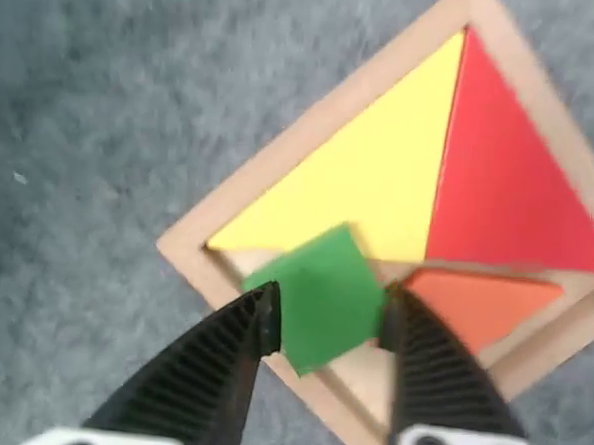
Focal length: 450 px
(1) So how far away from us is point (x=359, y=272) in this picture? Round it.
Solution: About 5 inches
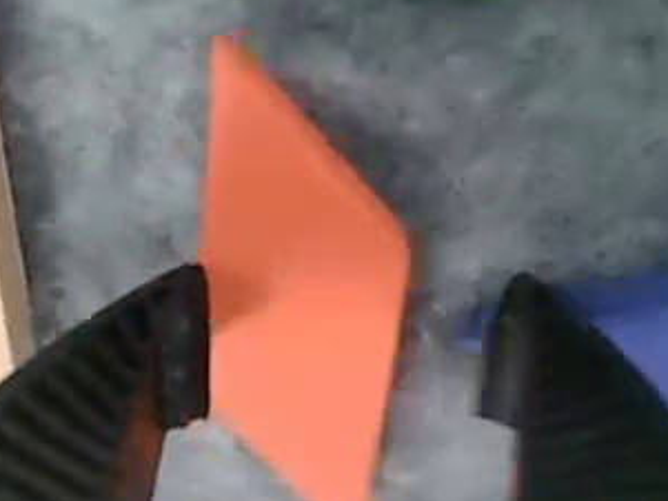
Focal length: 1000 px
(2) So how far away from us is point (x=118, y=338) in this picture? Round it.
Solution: About 4 inches
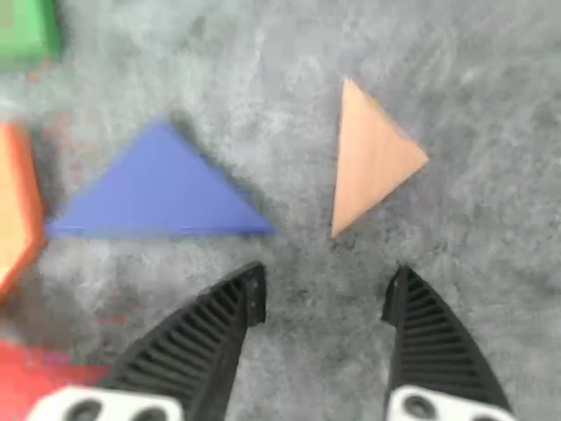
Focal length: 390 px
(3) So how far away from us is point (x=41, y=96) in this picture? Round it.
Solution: About 5 inches
